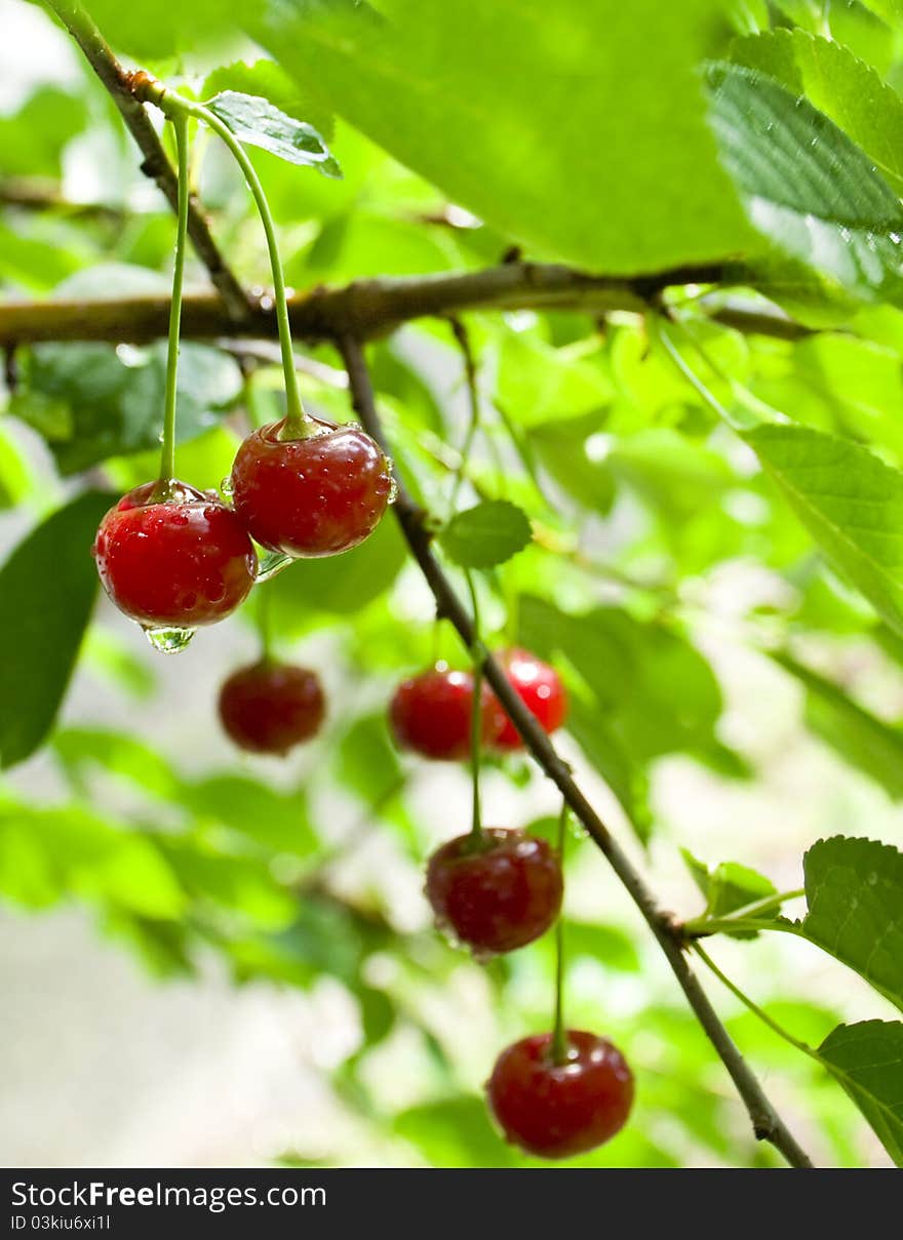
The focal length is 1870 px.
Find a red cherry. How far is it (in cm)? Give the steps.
Position in the image: (173, 557)
Endpoints: (96, 537), (253, 577)
Size in pixels = √((253 - 96)² + (577 - 537)²) = 162 px
Actual size ≈ 2.1 cm
Distance = focal length · actual size / size in pixels = 1870 · 2.1 / 162 = 24.2 cm
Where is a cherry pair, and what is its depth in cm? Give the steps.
Position in the image: (214, 537)
Endpoints: (103, 585), (386, 457)
Size in pixels = √((386 - 103)² + (585 - 457)²) = 311 px
Actual size ≈ 3.9 cm
Distance = focal length · actual size / size in pixels = 1870 · 3.9 / 311 = 23.5 cm
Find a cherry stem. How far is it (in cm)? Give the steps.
Position in the image: (177, 304)
Endpoints: (165, 497), (184, 114)
Size in pixels = √((184 - 165)² + (497 - 114)²) = 383 px
Actual size ≈ 5.0 cm
Distance = focal length · actual size / size in pixels = 1870 · 5.0 / 383 = 24.4 cm
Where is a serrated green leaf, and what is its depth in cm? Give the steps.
Position in the image: (119, 398)
Endpoints: (10, 410), (241, 384)
Size in pixels = √((241 - 10)² + (410 - 384)²) = 232 px
Actual size ≈ 4.1 cm
Distance = focal length · actual size / size in pixels = 1870 · 4.1 / 232 = 33.0 cm
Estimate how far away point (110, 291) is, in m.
0.332
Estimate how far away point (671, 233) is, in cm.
16.6
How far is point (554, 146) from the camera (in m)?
0.169
